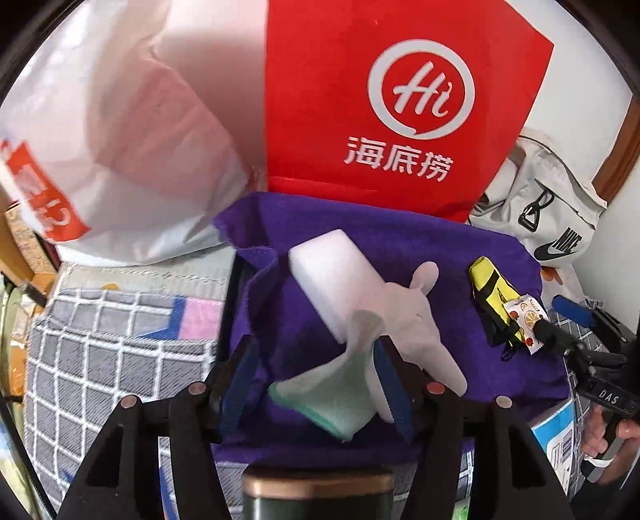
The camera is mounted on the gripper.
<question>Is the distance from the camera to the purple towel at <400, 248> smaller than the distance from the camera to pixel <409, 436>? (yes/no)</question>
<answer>No</answer>
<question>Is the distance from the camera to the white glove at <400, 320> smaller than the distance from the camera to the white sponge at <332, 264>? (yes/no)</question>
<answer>Yes</answer>
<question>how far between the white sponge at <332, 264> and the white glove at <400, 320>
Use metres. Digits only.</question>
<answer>0.066</answer>
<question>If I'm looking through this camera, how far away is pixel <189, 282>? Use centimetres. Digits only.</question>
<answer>19.6</answer>
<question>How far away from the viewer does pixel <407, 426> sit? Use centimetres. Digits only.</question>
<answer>6.7</answer>
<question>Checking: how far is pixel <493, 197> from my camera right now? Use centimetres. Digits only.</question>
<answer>22.8</answer>
